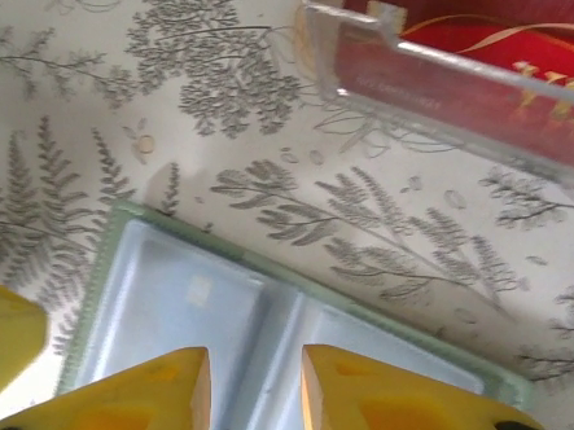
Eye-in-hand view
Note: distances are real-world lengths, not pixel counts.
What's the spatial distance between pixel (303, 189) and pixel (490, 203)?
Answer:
6.1 cm.
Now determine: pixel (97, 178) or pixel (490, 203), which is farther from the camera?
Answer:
Pixel (97, 178).
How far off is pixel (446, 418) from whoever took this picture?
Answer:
6.9 cm.
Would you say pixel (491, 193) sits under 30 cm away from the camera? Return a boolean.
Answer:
True
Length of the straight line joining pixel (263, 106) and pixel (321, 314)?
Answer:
7.7 cm.
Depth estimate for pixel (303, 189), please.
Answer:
18.2 cm.
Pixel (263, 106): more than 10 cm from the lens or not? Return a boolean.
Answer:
True
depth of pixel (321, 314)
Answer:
17.3 cm.
